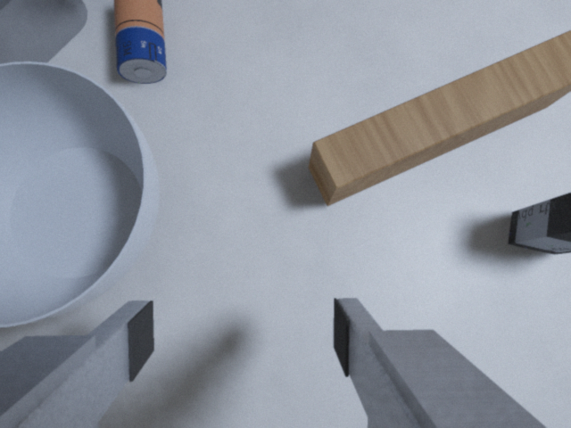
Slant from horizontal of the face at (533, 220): 90 degrees
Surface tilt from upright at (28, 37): 0 degrees
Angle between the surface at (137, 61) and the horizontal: 87 degrees
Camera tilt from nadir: 11 degrees
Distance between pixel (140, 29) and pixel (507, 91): 23.6 centimeters
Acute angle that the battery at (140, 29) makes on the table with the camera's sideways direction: 83 degrees
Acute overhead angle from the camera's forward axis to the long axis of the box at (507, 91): 67 degrees
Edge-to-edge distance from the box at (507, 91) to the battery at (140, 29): 12.0 centimeters
